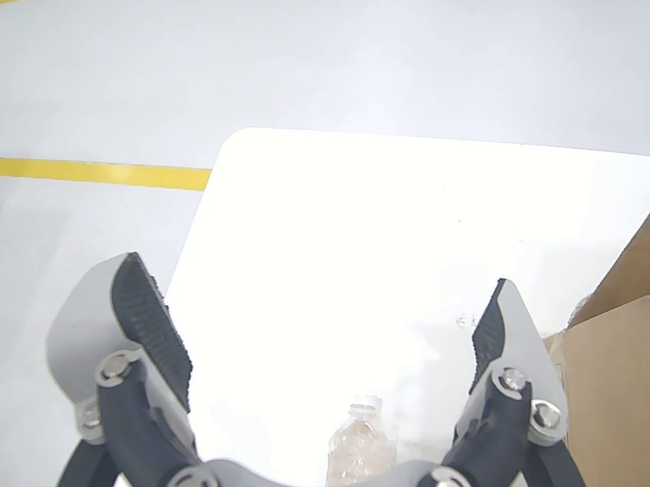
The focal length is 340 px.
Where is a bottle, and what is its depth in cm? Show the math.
Position in the image: (361, 452)
Endpoints: (330, 441), (391, 441)
Size in the image = 391 − 330 = 61 px
Physical size ≈ 7.0 cm
Depth = focal length × physical size / size in the image = 340 × 7.0 / 61 = 39.0 cm
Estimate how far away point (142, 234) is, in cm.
126.8
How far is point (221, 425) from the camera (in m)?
0.413
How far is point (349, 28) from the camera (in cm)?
151.0
